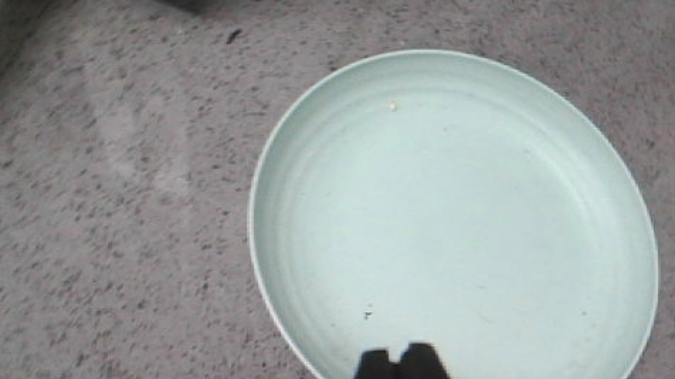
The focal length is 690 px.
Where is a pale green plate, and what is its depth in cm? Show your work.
Position in the image: (440, 203)
Edge pixels: (254, 178), (656, 300)
Span in pixels = √((656 - 254)² + (300 - 178)²) = 420 px
Physical span ≈ 20.4 cm
Distance = focal length · physical span / span in pixels = 690 · 20.4 / 420 = 33.5 cm
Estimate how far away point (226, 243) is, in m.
0.327
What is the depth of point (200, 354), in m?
0.303
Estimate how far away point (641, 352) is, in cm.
32.9
